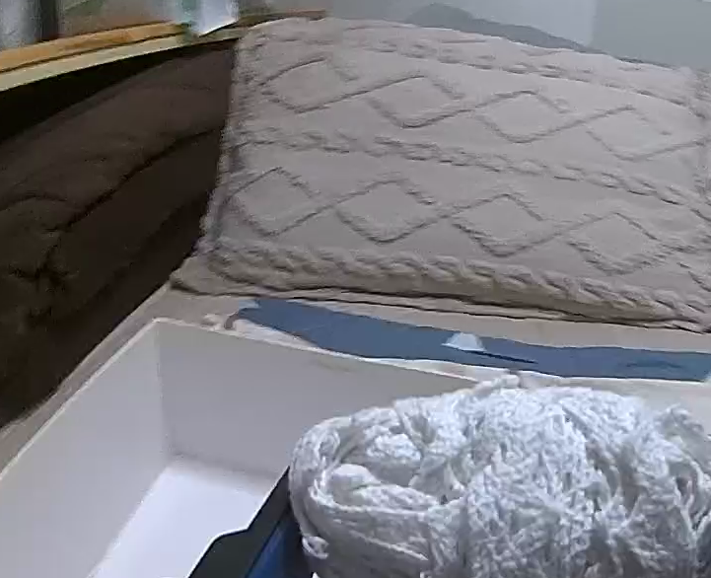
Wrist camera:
Query: Given the spot at (299, 541) and the spot at (15, 114), return the one closer to the camera.
A: the spot at (299, 541)
B: the spot at (15, 114)
Result: A
Query: How far from the camera would you say the spot at (36, 196) is?
A: 114.1 centimetres
B: 49.2 centimetres
C: 173.8 centimetres
D: 75.0 centimetres
Result: B
Query: What depth does the camera see the spot at (512, 37) at?
A: 23.9 centimetres
B: 46.3 centimetres
C: 89.7 centimetres
Result: C
